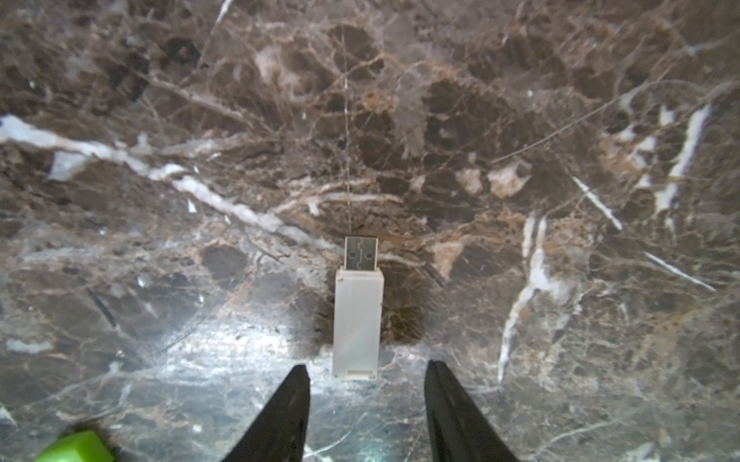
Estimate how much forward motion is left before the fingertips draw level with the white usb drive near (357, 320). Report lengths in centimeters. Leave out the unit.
1.0
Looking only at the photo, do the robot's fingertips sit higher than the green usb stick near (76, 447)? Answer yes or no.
yes
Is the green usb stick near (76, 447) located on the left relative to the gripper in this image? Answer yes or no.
yes
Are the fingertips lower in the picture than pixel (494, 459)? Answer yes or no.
no
